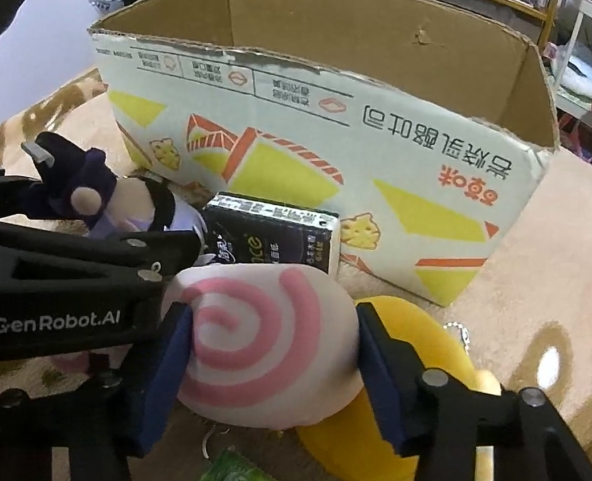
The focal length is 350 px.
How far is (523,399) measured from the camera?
2.63 inches

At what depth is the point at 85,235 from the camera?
20.2cm

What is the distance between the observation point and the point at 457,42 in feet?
0.633

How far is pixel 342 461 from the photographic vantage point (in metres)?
0.118

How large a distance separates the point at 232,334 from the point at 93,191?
8.9cm

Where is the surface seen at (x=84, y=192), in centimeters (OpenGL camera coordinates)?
(-9.1, 2.0, -13.0)

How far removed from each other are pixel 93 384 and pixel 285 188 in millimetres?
130

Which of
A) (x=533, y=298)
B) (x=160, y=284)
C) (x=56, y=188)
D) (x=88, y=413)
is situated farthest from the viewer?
(x=533, y=298)

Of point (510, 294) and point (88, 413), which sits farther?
point (510, 294)

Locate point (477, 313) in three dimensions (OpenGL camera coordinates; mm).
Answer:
(106, -43, -183)

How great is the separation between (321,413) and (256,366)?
2.9 centimetres

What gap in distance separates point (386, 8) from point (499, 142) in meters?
0.165

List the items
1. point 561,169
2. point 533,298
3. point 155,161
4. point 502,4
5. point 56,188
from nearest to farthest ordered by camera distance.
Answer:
point 56,188, point 533,298, point 155,161, point 561,169, point 502,4

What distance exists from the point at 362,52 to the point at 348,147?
0.486 ft

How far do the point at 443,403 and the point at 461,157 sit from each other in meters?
0.081

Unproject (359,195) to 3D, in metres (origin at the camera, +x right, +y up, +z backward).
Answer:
(0.028, 0.019, -0.152)

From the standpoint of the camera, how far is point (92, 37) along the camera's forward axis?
0.510 feet

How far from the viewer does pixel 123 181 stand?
6.09 inches

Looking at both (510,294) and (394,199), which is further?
(510,294)

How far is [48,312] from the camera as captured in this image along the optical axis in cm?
6.2

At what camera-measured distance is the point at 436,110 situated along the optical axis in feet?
0.337

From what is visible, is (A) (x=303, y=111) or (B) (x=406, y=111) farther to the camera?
(A) (x=303, y=111)

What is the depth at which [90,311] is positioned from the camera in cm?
7.2
